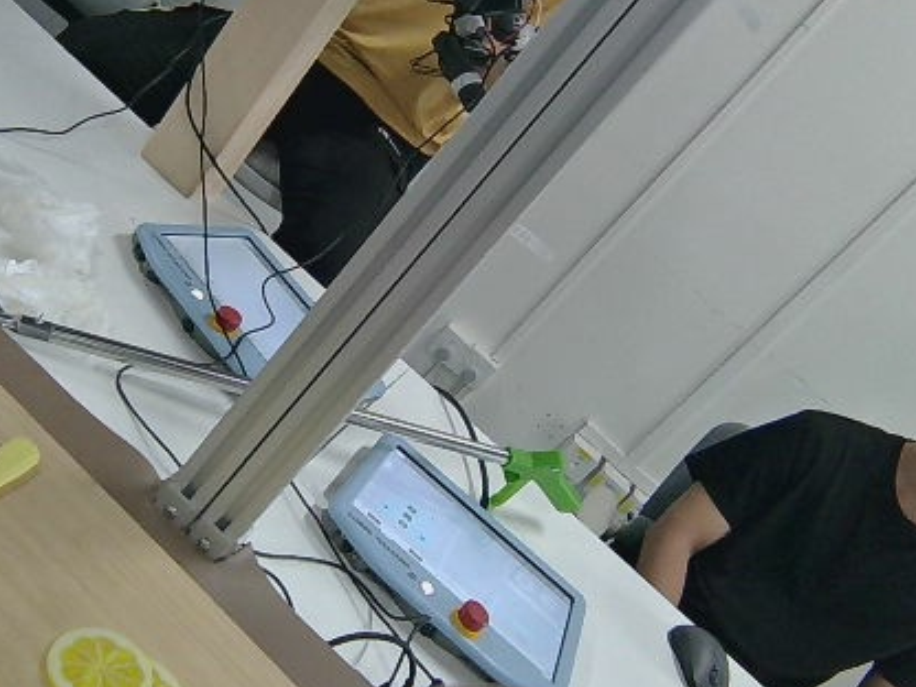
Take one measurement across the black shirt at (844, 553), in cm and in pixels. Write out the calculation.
Real span ≈ 39.0 cm
Edge pixels: (837, 669), (854, 423)
Span in pixels = √((854 - 837)² + (669 - 423)²) = 247 px
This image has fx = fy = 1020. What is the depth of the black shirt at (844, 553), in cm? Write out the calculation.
Depth = focal length · real span / span in pixels = 1020 · 39.0 / 247 = 161.1 cm
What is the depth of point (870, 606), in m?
1.58
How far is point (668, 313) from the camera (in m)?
2.49
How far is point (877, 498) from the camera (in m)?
1.58
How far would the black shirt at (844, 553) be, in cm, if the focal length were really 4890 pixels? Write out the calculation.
Depth = focal length · real span / span in pixels = 4890 · 39.0 / 247 = 772.1 cm
